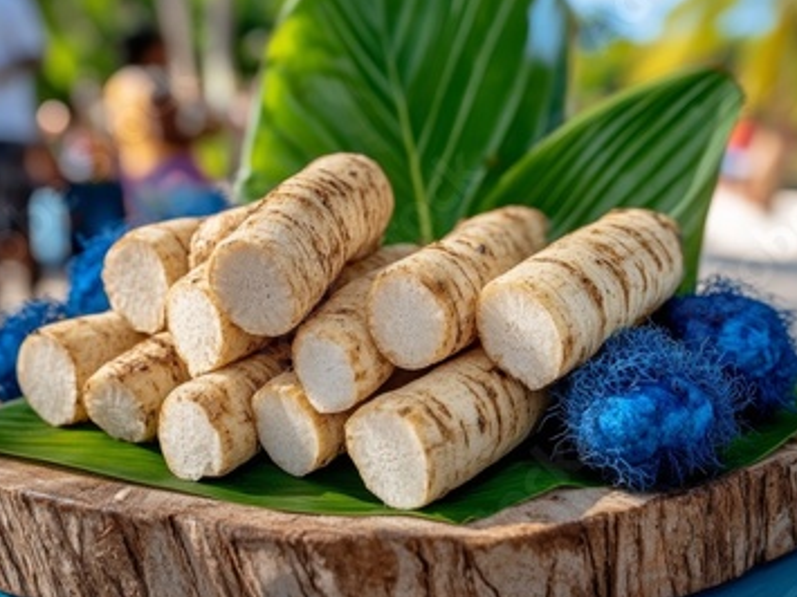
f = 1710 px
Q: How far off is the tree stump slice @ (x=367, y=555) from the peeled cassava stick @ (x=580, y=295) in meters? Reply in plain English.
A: Between the peeled cassava stick @ (x=580, y=295) and the tree stump slice @ (x=367, y=555), the distance is 0.166 metres.
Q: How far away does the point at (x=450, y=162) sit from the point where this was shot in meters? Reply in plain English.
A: The point at (x=450, y=162) lies at roughly 1.114 metres from the camera.
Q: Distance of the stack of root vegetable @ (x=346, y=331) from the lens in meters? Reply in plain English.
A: Measured from the camera, the stack of root vegetable @ (x=346, y=331) is 0.797 metres away.
